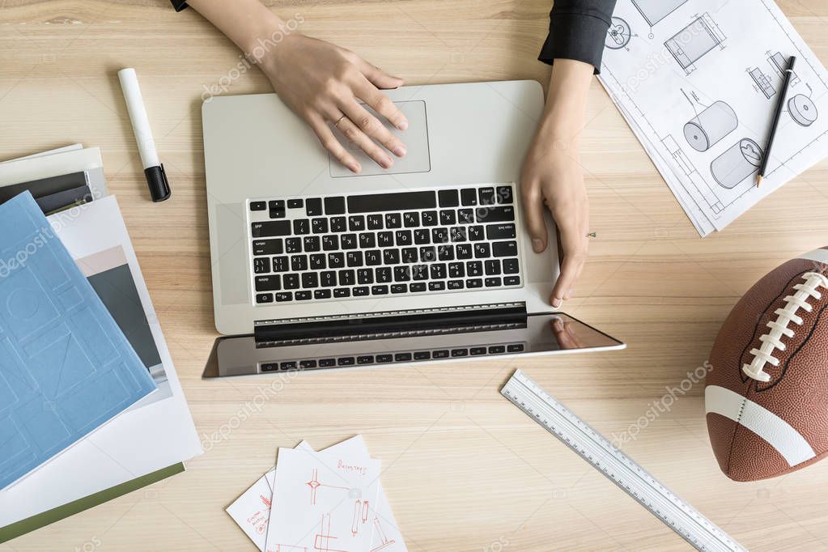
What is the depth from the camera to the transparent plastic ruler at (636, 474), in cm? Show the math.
Edges: (507, 380), (725, 551)
Physical span parallel to the image plane ≈ 39.5 cm
Apparent span = sqrt((725 - 507)^2 + (551 - 380)^2) = 277 px
Focal length ≈ 530 px
Distance from the camera = focal length * physical span / apparent span = 530 * 39.5 / 277 = 75.6 cm
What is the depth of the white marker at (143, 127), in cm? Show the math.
Edges: (125, 67), (163, 201)
Physical span parallel to the image plane ≈ 19.6 cm
Apparent span = sqrt((163 - 125)^2 + (201 - 67)^2) = 139 px
Distance from the camera = focal length * physical span / apparent span = 530 * 19.6 / 139 = 74.7 cm
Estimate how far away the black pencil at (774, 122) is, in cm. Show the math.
Edges: (793, 55), (757, 187)
Physical span parallel to the image plane ≈ 20.3 cm
Apparent span = sqrt((793 - 757)^2 + (187 - 55)^2) = 137 px
Distance from the camera = focal length * physical span / apparent span = 530 * 20.3 / 137 = 78.5 cm
